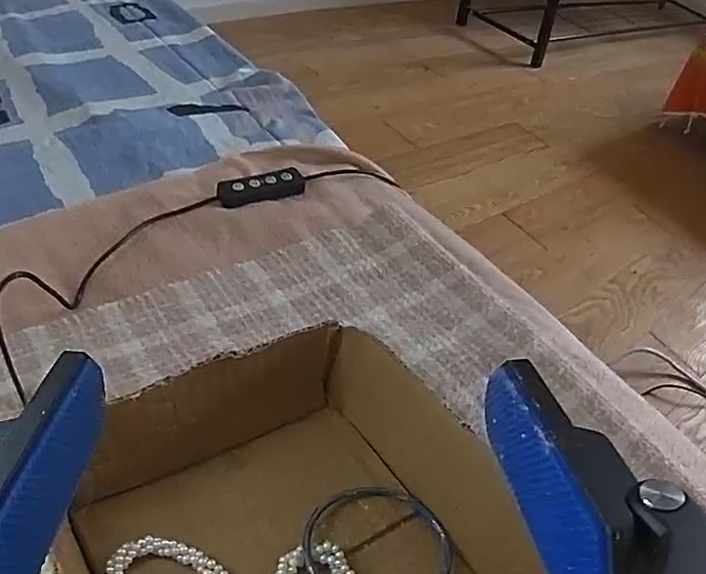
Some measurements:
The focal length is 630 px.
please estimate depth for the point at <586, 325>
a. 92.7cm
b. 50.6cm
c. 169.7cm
a.
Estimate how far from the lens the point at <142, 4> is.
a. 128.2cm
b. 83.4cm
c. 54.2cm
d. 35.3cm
b.
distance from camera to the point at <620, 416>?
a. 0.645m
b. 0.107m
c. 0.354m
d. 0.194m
c.
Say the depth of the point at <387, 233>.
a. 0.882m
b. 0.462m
b.
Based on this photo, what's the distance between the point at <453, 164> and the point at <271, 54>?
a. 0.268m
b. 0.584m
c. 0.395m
b.
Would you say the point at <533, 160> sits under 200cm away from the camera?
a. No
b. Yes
b.
